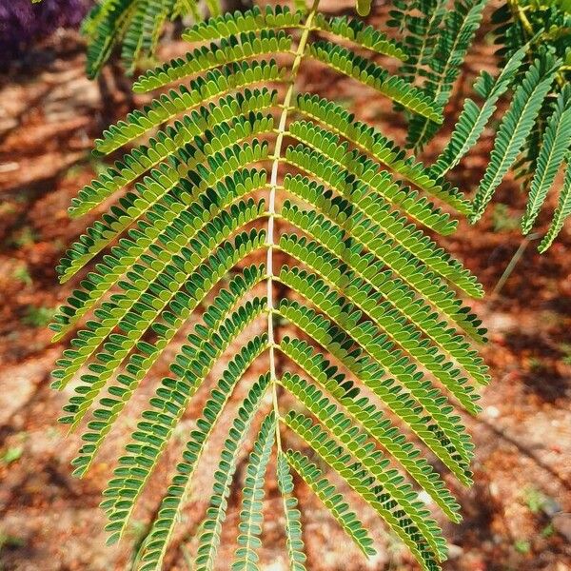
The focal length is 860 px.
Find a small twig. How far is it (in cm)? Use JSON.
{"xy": [514, 263], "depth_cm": 82.8}
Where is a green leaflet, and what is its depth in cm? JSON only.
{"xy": [514, 128], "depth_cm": 39.2}
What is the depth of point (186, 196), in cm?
38.3
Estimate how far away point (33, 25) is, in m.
1.122
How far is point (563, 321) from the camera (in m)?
0.786
